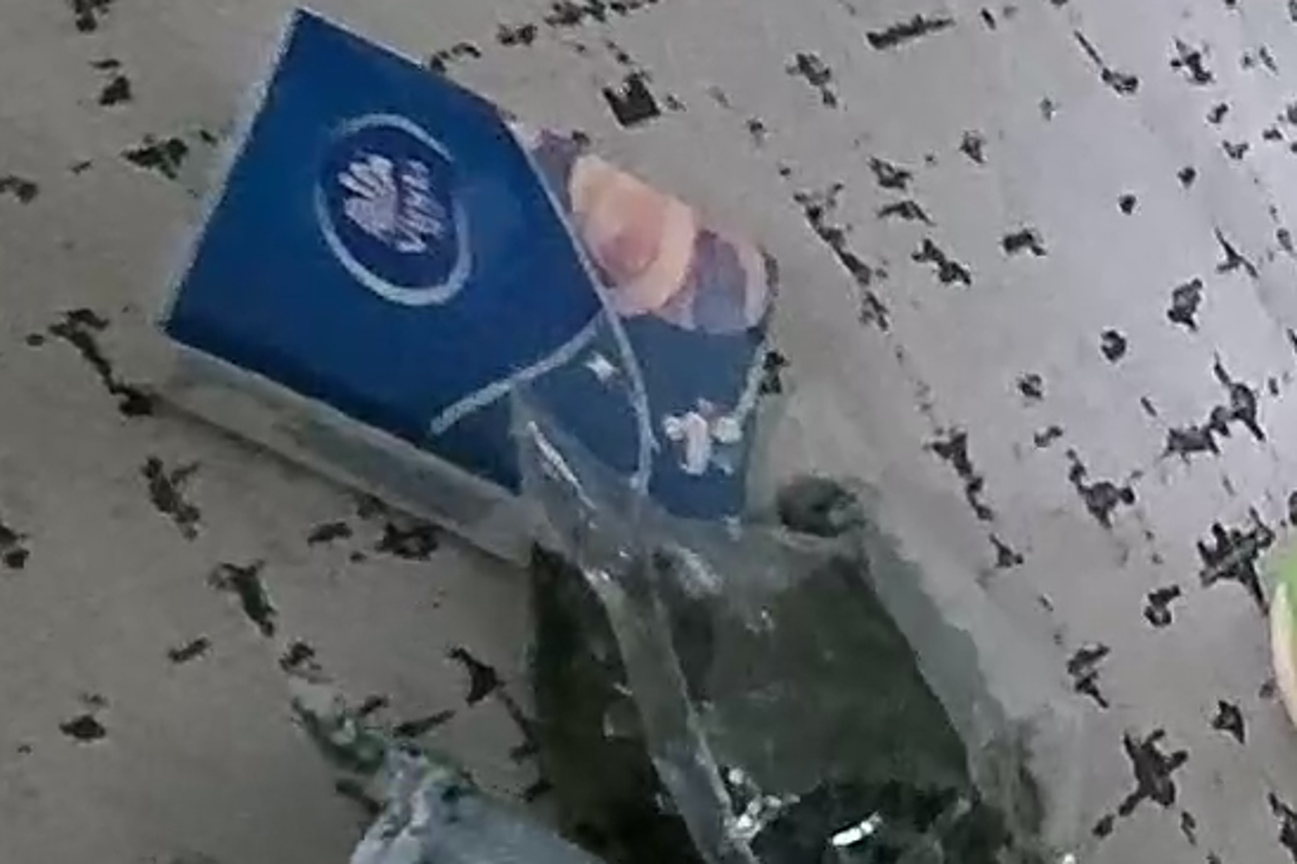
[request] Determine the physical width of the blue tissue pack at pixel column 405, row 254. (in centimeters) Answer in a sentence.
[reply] The blue tissue pack at pixel column 405, row 254 measures 6.9 cm across.
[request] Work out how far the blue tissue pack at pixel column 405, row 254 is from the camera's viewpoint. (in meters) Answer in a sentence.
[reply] The z-distance from the camera to the blue tissue pack at pixel column 405, row 254 is 0.189 m.
